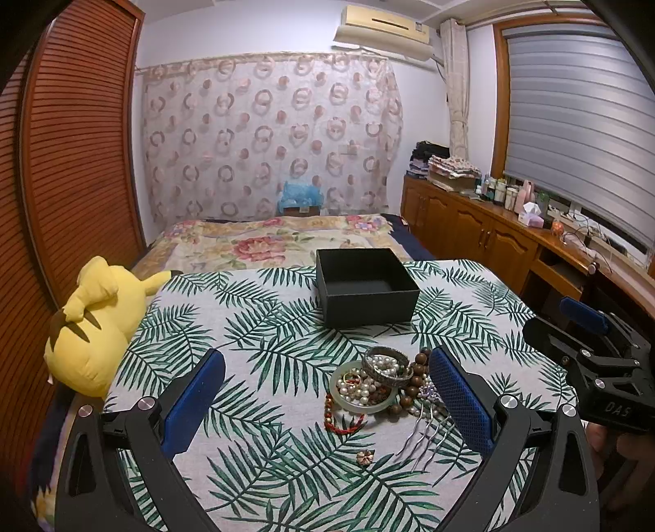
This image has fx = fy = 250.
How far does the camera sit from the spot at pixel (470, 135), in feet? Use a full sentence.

By my estimate, the spot at pixel (470, 135) is 5.6 feet from the camera.

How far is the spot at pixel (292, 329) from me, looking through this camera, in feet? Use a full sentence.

The z-distance from the camera to the spot at pixel (292, 329) is 1.1 feet.

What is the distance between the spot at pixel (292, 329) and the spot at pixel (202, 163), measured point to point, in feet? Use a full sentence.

In the real scene, the spot at pixel (292, 329) and the spot at pixel (202, 163) are separated by 6.7 feet, point to point.

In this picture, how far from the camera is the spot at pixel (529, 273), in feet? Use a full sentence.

In this image, the depth of the spot at pixel (529, 273) is roughly 3.4 feet.

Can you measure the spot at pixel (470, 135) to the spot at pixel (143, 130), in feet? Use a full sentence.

Taking depth into account, the spot at pixel (470, 135) and the spot at pixel (143, 130) are 9.4 feet apart.

